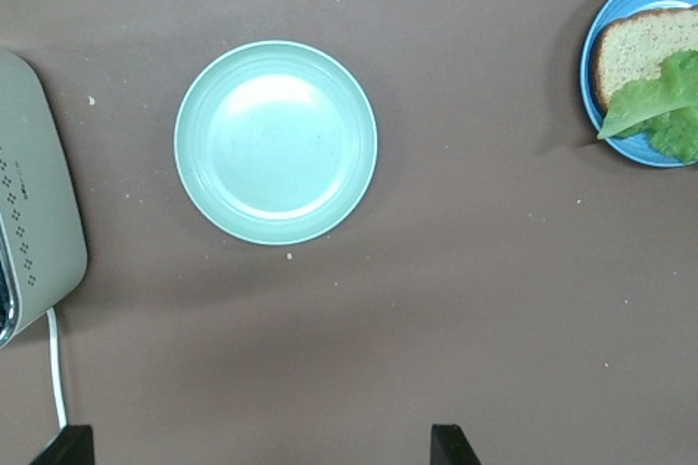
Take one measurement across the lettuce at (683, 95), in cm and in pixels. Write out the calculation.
Physical span ≈ 10.5 cm
Edges: (680, 159), (686, 52)
Apparent span = √((686 - 680)² + (159 - 52)²) = 107 px
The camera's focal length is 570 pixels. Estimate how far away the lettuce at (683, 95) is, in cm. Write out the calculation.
Distance from the camera = focal length × physical span / apparent span = 570 × 10.5 / 107 = 55.9 cm
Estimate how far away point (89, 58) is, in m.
0.560
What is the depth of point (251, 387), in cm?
62.7
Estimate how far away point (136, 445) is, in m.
0.633
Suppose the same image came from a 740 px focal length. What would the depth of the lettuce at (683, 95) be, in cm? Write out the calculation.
Distance from the camera = focal length × physical span / apparent span = 740 × 10.5 / 107 = 72.6 cm
